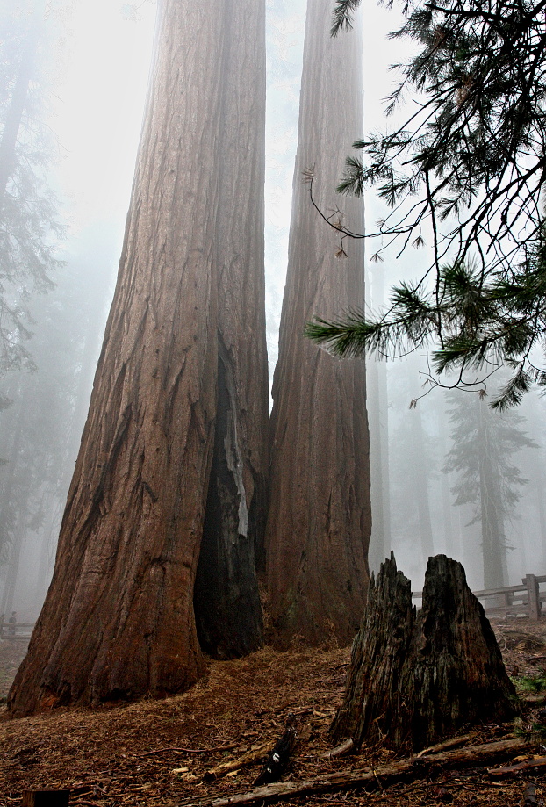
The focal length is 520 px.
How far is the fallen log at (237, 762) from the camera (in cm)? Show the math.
Edges: (203, 777), (273, 744)
Actual size ≈ 35.8 cm
Apparent size = √((273 - 203)² + (777 - 744)²) = 77 px
Distance = focal length · actual size / apparent size = 520 · 35.8 / 77 = 241.8 cm
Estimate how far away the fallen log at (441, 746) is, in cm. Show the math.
Edges: (413, 755), (477, 734)
Actual size ≈ 27.5 cm
Apparent size = √((477 - 413)² + (755 - 734)²) = 67 px
Distance = focal length · actual size / apparent size = 520 · 27.5 / 67 = 213.4 cm
